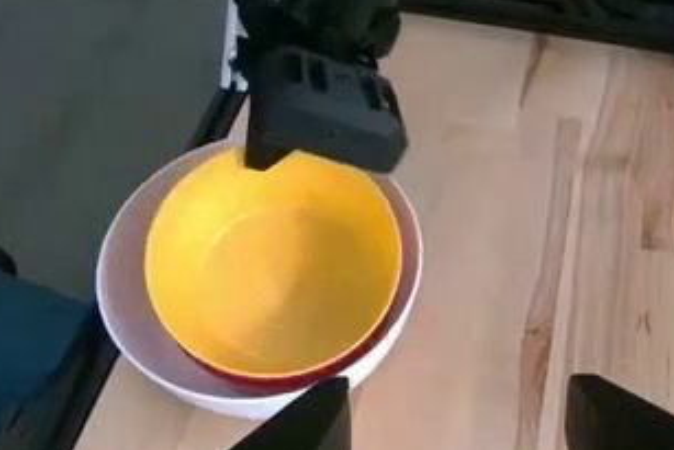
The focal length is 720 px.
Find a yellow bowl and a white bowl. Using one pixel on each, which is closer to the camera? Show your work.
Yellow bowl: pixel (273, 246), depth ≈ 40.0 cm
White bowl: pixel (205, 389), depth ≈ 32.0 cm
Depths: 32.0 < 40.0
Closer: white bowl
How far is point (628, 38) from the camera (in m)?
0.52
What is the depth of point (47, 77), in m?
1.57
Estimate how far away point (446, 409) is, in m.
0.37
